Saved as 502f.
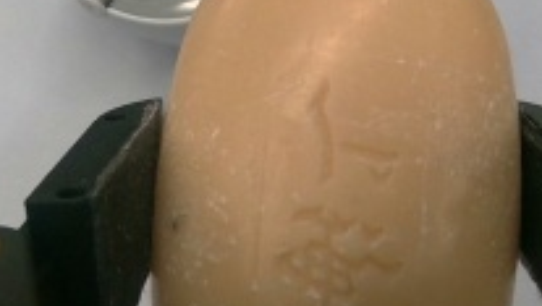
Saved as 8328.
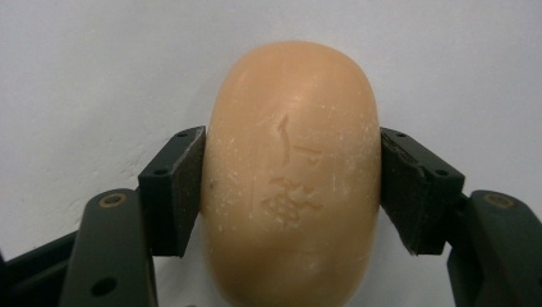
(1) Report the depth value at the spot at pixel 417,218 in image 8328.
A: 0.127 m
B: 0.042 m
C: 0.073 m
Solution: C
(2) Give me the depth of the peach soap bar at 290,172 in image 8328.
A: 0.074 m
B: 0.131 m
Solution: A
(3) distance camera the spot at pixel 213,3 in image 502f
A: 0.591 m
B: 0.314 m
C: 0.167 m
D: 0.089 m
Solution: D
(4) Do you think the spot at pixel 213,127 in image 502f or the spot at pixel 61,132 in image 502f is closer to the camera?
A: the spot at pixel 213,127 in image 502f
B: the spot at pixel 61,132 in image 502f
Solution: A
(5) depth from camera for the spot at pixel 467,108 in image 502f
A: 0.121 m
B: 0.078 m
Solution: B
